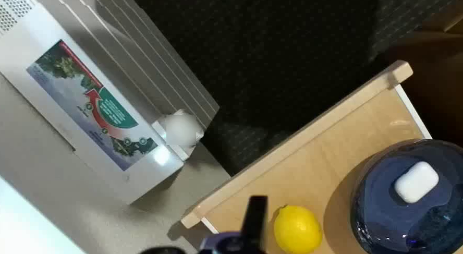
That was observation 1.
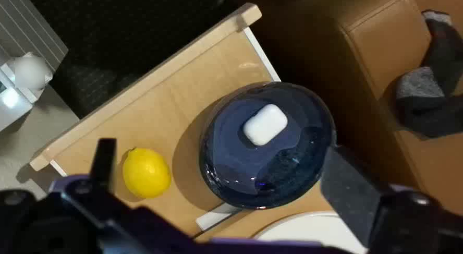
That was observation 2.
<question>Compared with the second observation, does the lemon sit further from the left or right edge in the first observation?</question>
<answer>Left</answer>
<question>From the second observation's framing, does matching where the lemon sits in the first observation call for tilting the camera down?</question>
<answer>No</answer>
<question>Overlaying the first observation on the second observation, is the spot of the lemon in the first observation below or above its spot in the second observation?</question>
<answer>Below</answer>
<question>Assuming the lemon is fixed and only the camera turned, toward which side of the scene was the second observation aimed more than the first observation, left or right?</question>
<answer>Right</answer>
